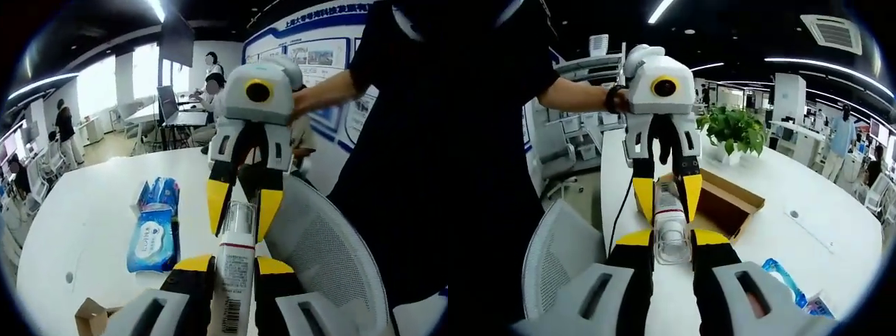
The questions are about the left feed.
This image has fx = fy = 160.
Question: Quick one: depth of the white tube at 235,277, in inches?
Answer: 3 in

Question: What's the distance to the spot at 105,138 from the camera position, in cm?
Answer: 313 cm

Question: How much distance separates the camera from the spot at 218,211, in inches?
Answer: 5 in

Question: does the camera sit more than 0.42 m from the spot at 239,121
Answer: no

